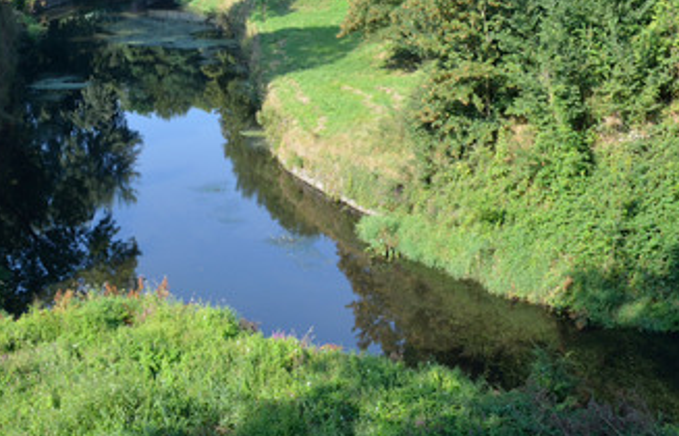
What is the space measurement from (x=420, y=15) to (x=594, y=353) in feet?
31.0

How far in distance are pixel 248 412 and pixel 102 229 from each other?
40.1 ft

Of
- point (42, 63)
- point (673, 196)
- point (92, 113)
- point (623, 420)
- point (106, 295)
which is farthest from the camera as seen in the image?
point (42, 63)

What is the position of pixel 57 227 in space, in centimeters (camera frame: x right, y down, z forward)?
(-741, 23, 2012)

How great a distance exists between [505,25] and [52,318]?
507 inches

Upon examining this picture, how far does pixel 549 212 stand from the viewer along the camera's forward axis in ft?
57.9

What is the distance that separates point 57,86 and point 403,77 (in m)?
15.2

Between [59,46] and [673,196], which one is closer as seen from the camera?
[673,196]

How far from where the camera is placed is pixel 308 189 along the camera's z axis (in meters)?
23.6

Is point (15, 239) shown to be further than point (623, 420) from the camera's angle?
Yes

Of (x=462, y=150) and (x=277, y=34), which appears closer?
(x=462, y=150)

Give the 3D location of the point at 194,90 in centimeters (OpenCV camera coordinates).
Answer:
(-650, -568, 3528)

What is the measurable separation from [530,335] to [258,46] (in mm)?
24677

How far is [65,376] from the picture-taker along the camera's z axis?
9939 millimetres

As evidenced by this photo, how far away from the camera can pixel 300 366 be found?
432 inches

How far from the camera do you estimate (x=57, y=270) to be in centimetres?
1739

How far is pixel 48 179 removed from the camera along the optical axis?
2334 cm

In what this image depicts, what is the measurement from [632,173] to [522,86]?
3.10 meters

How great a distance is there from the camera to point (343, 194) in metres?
22.4

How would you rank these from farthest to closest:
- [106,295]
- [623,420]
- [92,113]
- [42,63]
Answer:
[42,63] > [92,113] > [106,295] > [623,420]

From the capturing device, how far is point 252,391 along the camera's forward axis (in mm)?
10134

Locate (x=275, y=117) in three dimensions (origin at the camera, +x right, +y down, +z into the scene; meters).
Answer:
(-2.29, -3.47, 27.86)

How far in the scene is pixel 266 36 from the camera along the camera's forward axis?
38700 millimetres
